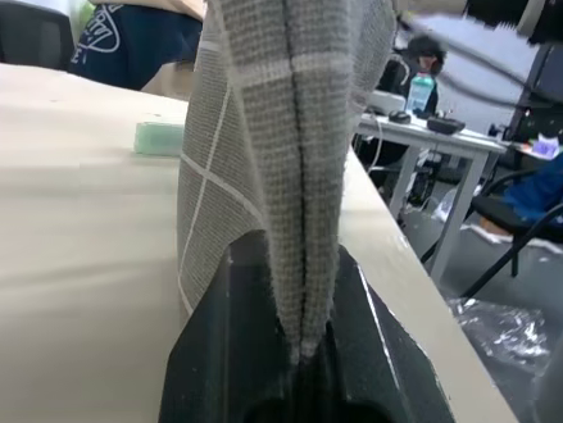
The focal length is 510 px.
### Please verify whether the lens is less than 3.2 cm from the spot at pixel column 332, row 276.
no

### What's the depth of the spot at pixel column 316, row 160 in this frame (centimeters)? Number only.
6.3

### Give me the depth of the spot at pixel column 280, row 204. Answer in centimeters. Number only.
6.3

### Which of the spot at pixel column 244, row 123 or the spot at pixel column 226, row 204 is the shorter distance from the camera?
spot at pixel column 244, row 123

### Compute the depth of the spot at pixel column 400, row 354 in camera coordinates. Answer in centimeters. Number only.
6.4

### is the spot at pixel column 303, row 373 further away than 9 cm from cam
no

